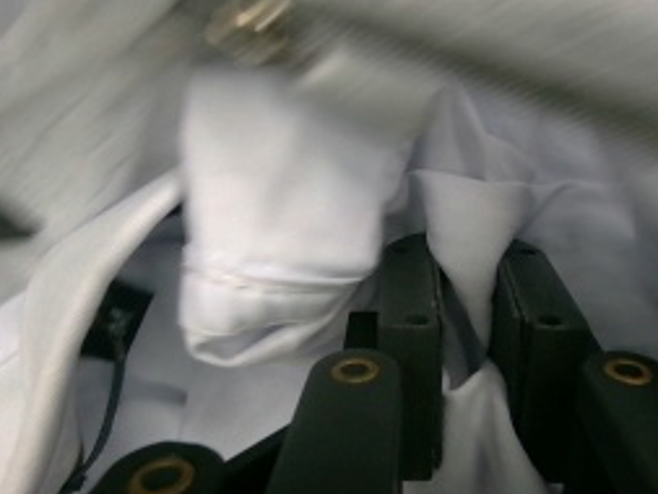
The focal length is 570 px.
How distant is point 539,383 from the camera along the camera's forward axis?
76 mm

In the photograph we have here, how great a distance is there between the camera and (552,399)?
7.6cm

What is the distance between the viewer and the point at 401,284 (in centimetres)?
9.3

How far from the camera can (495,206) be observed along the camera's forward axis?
100 mm

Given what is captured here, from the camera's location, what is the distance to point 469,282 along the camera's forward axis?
9.8 centimetres

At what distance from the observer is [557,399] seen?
7.6 centimetres

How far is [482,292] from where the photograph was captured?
97 millimetres
